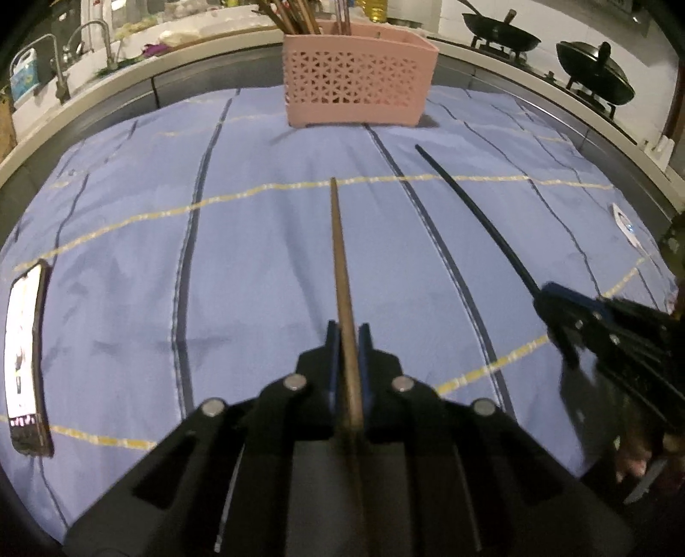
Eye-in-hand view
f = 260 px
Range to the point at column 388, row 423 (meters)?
Close to 0.069 m.

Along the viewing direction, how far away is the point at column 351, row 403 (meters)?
Maybe 0.091 m.

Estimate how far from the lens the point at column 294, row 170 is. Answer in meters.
0.195 m, roughly.

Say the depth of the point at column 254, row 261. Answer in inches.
Roughly 5.6 in from the viewpoint.

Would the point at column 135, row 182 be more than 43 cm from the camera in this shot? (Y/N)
N

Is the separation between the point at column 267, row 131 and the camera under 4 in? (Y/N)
N

